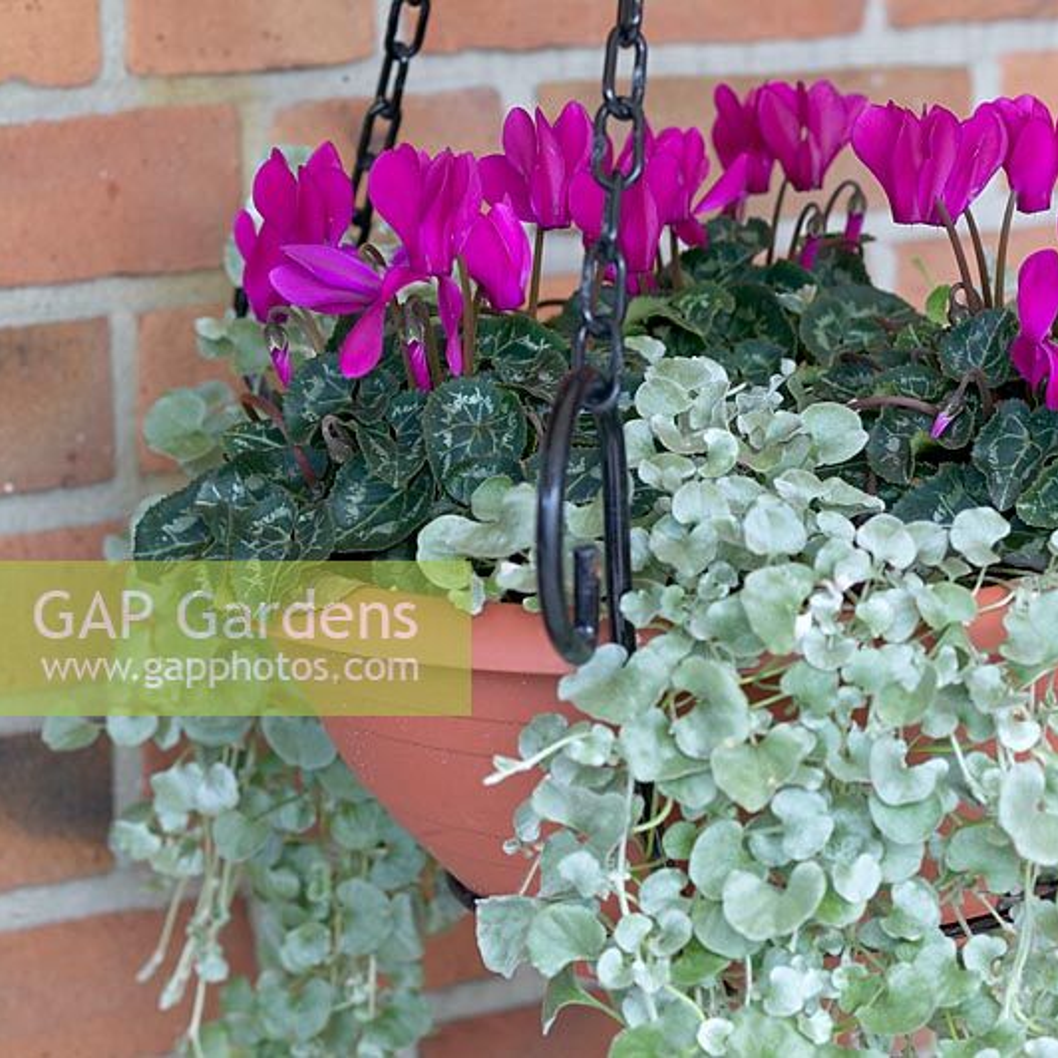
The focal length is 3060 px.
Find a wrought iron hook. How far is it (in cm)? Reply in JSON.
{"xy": [617, 524], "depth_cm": 91.8}
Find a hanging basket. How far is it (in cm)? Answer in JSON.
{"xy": [533, 675], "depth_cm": 96.5}
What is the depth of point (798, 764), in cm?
93.2
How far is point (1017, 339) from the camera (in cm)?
101.6
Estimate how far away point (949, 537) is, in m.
0.976
